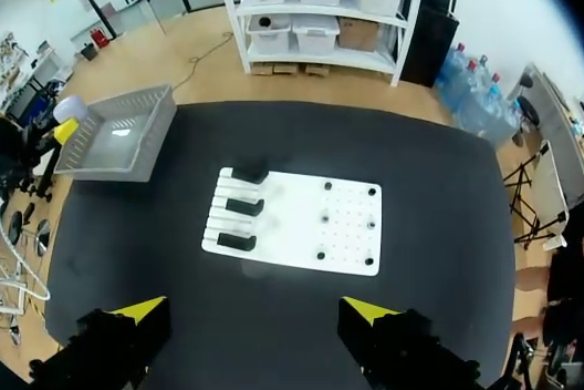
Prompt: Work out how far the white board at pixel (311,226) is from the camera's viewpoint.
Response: Somewhere near 37.5 cm.

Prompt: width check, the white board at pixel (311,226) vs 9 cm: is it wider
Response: yes

